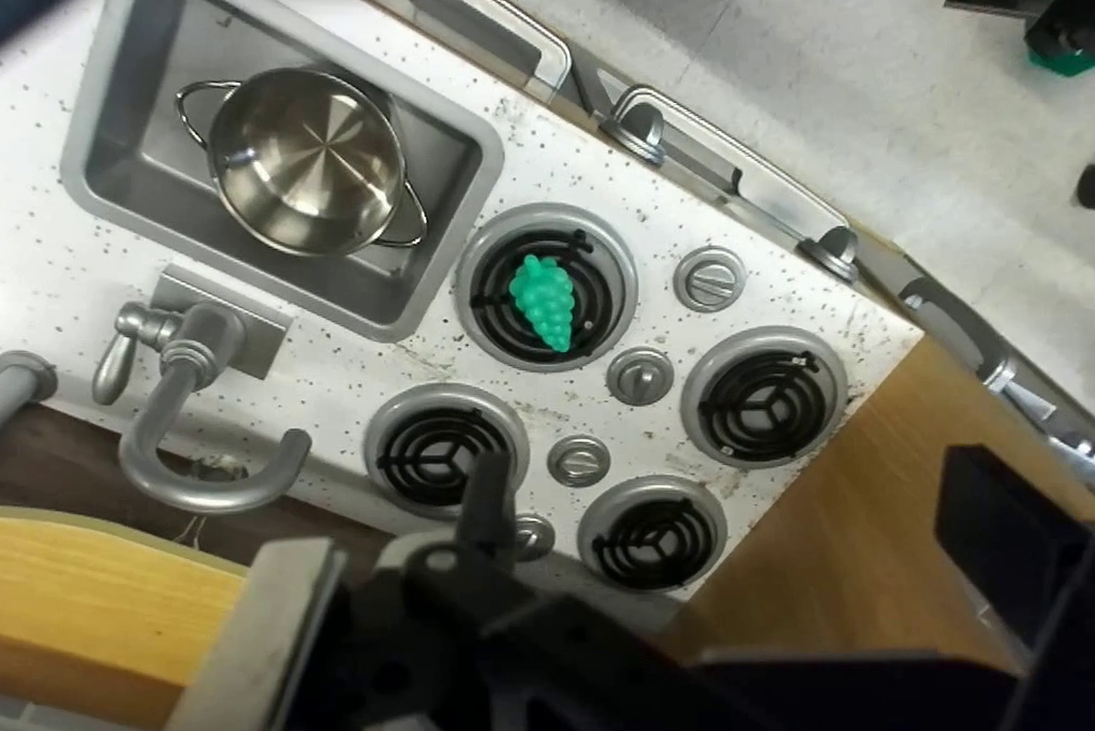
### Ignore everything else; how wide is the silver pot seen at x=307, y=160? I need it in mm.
The real width of the silver pot seen at x=307, y=160 is roughly 127 millimetres.

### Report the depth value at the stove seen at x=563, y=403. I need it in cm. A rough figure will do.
In camera coordinates, the stove seen at x=563, y=403 has a depth of 62 centimetres.

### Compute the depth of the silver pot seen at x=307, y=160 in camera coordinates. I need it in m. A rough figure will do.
The range from the camera to the silver pot seen at x=307, y=160 is 0.56 metres.

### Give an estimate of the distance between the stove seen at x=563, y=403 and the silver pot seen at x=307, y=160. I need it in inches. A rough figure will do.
The segment joining the stove seen at x=563, y=403 and the silver pot seen at x=307, y=160 has a length of 10 inches.

